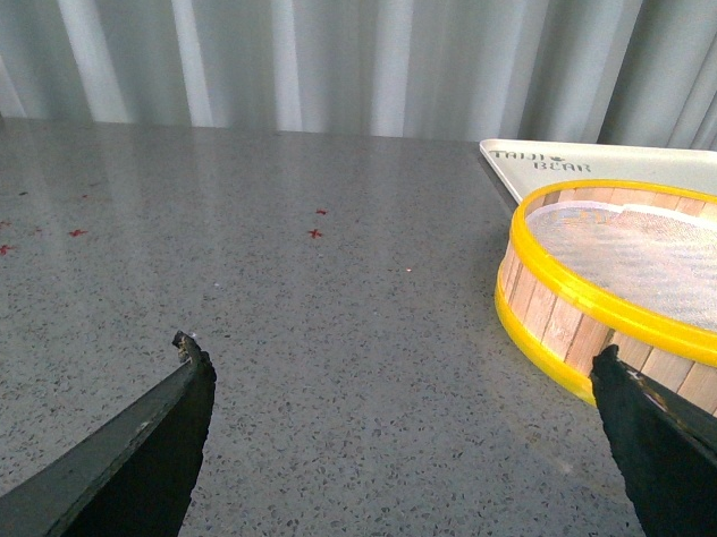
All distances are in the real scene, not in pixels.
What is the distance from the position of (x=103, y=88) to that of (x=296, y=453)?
2.234ft

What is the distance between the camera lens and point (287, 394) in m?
0.24

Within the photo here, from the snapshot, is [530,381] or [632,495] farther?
[530,381]

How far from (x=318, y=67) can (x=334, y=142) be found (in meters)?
0.11

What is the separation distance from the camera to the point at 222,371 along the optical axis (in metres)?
0.26

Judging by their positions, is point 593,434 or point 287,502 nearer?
point 287,502

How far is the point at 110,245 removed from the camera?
379mm

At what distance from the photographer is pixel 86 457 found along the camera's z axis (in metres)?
0.07

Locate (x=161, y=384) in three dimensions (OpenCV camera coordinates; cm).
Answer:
(-3.7, 2.2, 8.5)

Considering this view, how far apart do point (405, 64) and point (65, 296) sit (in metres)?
0.52

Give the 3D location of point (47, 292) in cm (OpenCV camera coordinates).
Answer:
(-22.0, 1.7, 31.6)

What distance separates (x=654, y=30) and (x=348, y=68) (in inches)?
16.80

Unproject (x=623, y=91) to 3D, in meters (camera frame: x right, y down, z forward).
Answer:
(0.399, -0.267, 0.679)

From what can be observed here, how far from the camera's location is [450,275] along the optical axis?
359 millimetres

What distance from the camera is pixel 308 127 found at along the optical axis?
0.70 meters

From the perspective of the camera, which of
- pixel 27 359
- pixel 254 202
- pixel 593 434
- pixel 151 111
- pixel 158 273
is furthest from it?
pixel 151 111

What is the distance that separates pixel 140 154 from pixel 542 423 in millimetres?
567

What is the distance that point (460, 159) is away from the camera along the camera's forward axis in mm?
632

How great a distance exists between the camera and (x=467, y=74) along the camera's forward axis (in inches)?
25.97

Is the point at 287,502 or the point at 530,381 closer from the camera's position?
the point at 287,502

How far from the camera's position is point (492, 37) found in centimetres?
61.9

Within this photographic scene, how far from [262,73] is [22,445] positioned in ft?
1.93

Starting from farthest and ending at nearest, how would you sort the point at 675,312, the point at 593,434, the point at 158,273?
the point at 158,273, the point at 675,312, the point at 593,434
